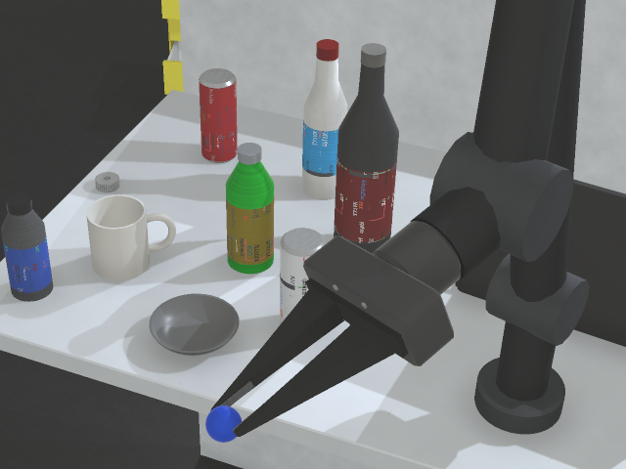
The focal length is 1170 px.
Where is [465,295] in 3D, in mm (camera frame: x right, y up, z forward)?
(195, -78, 1502)

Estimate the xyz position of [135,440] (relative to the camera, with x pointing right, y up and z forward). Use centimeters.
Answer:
(-38.3, -44.5, 253.4)

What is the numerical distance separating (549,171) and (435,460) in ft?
1.660

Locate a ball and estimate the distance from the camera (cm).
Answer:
[222, 423], 80.1 cm

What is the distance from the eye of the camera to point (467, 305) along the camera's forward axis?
1487 mm

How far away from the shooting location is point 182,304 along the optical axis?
1449mm

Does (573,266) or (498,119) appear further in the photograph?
(573,266)

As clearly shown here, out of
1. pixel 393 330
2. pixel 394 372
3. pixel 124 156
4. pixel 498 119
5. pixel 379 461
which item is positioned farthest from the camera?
pixel 124 156

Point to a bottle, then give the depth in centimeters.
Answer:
(367, 159), 144.2 centimeters

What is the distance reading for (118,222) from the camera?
154.0 cm

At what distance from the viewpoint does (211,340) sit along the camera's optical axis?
4.645 ft

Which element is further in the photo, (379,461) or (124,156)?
(124,156)

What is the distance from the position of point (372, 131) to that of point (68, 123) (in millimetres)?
2293

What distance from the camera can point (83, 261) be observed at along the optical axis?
5.049ft

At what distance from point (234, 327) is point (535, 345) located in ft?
1.209

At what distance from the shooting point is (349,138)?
4.719ft

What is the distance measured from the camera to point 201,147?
173.2 cm

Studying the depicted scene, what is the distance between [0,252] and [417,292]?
2401 millimetres

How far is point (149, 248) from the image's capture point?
1527mm
